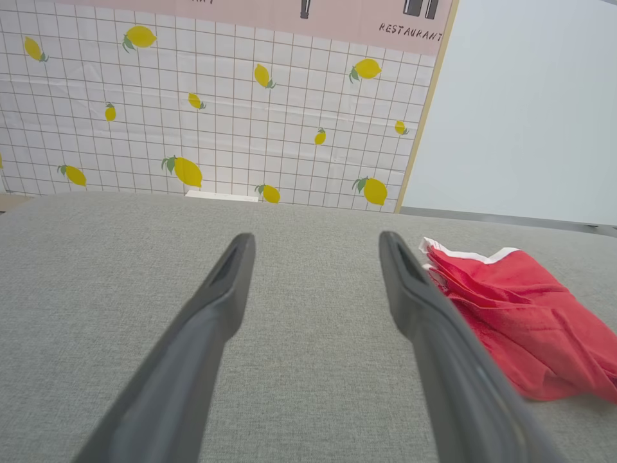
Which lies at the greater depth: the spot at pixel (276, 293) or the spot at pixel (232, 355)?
The spot at pixel (276, 293)
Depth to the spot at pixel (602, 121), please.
1.087 m
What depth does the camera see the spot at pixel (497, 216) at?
1.260 m
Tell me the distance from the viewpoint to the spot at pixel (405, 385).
0.234 m
